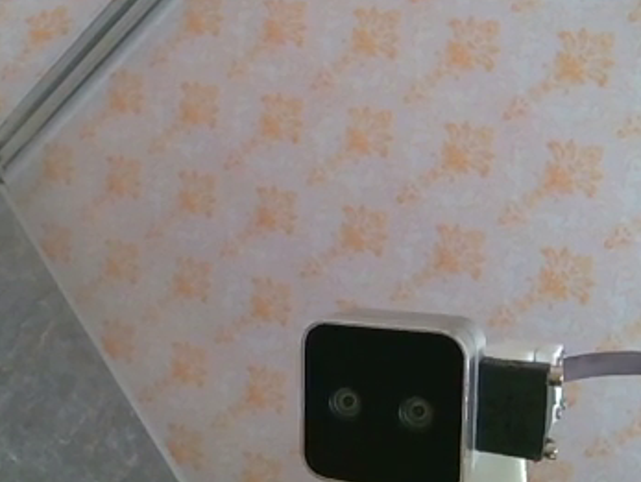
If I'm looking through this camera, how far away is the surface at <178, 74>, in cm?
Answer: The depth of the surface at <178, 74> is 77.9 centimeters.
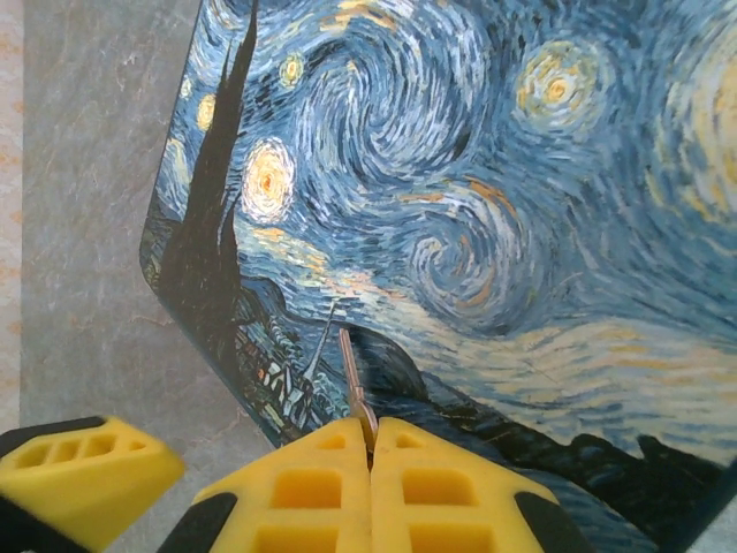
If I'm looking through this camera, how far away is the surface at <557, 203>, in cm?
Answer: The depth of the surface at <557, 203> is 7.4 centimeters.
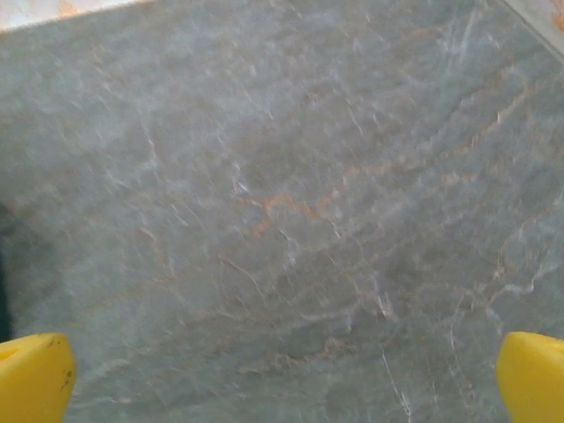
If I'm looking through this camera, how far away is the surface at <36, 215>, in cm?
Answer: The depth of the surface at <36, 215> is 24.5 centimeters.
